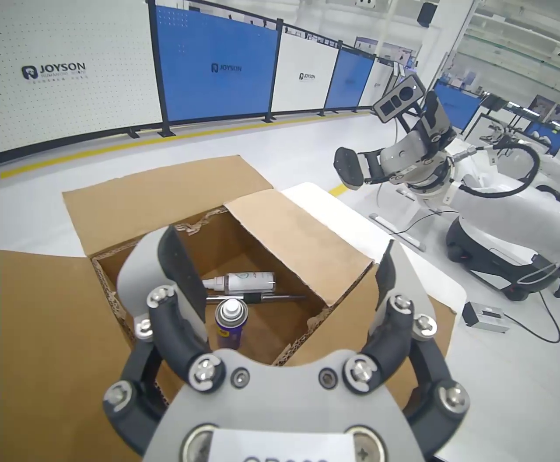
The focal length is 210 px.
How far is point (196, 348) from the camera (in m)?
0.07
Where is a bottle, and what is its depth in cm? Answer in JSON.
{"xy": [261, 281], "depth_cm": 40.1}
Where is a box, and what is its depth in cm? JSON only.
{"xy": [215, 218], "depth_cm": 34.9}
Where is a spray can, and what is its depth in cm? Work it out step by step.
Location: (232, 313)
Edges: (216, 321), (244, 324)
Apparent size = √((244 − 216)² + (324 − 321)²) = 28 px
True size ≈ 3.7 cm
Depth = focal length × true size ÷ apparent size = 210 × 3.7 ÷ 28 = 27.8 cm
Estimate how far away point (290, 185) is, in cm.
201.7
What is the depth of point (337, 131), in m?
3.44
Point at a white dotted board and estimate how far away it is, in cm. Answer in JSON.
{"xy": [103, 37], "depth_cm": 139.0}
